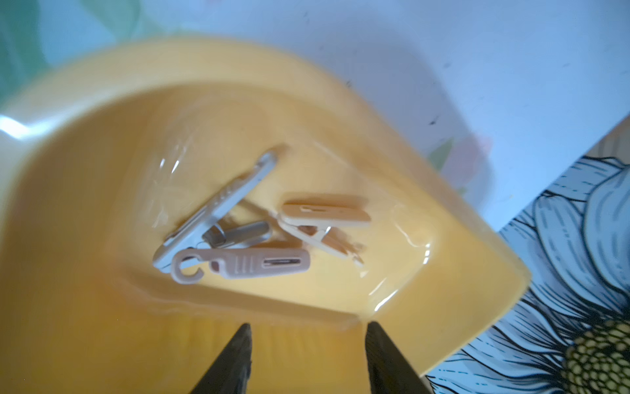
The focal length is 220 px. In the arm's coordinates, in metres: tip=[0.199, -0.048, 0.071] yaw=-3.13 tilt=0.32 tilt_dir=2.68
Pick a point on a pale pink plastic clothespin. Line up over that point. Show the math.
Pale pink plastic clothespin: pixel (300, 218)
Going straight down, the gripper lands at: (289, 249)
Error right in the picture ≈ 0.007 m
Error up in the picture ≈ 0.022 m
Picture right, in the arm's axes = (cos(yaw), sin(yaw)) = (cos(-3.13), sin(-3.13)) = (-1.000, -0.012)
Picture up, in the arm's axes = (-sin(yaw), cos(yaw)) = (0.012, -1.000)
Move = error right · picture right + error up · picture up = 0.007 · (-1.000, -0.012) + 0.022 · (0.012, -1.000) = (-0.007, -0.022) m
Goal = tip + move = (0.199, -0.048) + (-0.007, -0.022) = (0.192, -0.070) m
Distance to move = √((-0.007)² + (-0.022)²) = 0.023 m
Lined up to begin with (within 0.02 m)? 0.023 ≥ 0.02, so no
